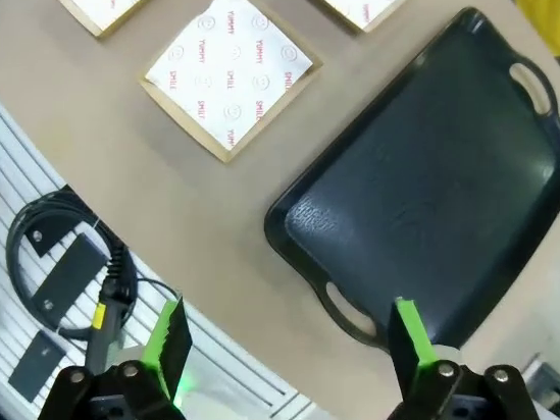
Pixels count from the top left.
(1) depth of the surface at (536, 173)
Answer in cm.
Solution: 42.2 centimetres
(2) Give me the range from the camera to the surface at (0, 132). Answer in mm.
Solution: 476 millimetres
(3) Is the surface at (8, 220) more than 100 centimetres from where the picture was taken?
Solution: no
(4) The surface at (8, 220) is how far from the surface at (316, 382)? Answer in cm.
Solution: 52.3 centimetres
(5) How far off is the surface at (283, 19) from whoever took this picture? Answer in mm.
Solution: 377 millimetres
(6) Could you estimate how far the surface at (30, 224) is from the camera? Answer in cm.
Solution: 47.9 centimetres
